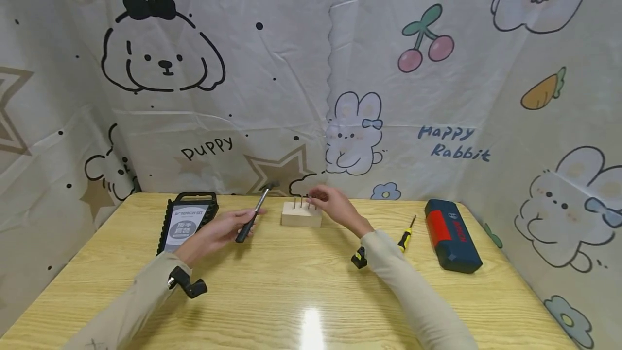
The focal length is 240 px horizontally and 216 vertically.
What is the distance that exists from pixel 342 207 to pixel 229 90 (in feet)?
1.236

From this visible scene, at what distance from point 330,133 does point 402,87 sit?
202 millimetres

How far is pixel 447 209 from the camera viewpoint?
650 millimetres

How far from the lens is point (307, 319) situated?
17.40 inches

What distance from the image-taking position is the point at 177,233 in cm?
54.8

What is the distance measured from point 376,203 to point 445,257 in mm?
244

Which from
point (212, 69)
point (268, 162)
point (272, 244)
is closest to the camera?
point (212, 69)

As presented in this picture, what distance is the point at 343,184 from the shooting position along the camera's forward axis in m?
0.699

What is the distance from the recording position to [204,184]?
2.273 ft

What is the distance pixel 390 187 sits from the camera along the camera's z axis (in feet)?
2.363

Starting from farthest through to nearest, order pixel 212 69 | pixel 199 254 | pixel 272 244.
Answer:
1. pixel 272 244
2. pixel 212 69
3. pixel 199 254

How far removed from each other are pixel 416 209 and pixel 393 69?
1.422 feet

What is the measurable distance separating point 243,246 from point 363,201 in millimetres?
376

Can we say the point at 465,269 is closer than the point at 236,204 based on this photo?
Yes

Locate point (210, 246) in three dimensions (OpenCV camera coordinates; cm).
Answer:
(-19.1, 14.9, 45.3)

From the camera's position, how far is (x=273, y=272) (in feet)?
1.690

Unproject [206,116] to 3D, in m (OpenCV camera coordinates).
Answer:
(-0.245, -0.153, 0.560)

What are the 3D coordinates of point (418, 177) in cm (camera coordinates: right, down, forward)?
(31.3, 0.6, 69.9)

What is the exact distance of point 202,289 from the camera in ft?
1.262

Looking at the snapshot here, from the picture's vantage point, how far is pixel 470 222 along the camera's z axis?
663 mm

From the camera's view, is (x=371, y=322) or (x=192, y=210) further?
(x=192, y=210)

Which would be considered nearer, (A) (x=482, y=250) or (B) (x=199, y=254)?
(B) (x=199, y=254)

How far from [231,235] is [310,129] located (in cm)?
32.8
